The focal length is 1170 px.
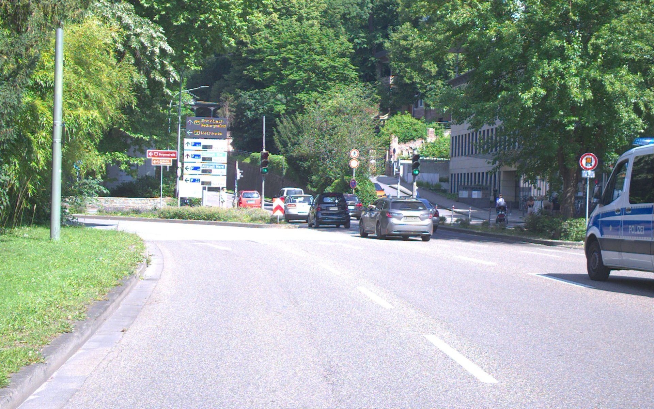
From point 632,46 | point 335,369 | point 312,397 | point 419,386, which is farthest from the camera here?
point 632,46

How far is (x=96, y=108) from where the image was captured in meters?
33.8

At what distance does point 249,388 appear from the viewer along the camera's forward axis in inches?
350

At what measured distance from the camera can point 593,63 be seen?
37.8 metres

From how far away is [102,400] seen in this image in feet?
27.4

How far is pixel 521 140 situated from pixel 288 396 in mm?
39044

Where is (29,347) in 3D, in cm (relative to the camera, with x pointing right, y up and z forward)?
(-256, -127, 1013)

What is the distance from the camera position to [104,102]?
35734mm

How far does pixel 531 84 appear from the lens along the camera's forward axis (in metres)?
39.3

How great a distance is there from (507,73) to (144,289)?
28.2m

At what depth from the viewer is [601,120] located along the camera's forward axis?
3839 cm

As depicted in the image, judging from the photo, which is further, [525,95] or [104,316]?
[525,95]

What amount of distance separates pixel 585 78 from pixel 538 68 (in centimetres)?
226

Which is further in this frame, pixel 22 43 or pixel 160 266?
pixel 22 43

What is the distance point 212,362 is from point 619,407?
3.68 metres

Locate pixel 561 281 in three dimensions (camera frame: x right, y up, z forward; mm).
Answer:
(3940, -1335, 19466)

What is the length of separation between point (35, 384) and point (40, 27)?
18931mm

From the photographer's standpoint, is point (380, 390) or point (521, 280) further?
point (521, 280)

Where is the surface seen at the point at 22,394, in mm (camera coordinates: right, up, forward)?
(-2077, -1325, 8026)

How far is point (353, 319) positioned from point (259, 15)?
62.7 metres

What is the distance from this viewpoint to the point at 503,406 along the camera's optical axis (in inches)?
325

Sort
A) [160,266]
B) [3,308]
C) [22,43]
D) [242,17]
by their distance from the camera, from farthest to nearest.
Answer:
[242,17] > [22,43] > [160,266] > [3,308]

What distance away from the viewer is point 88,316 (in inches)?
480
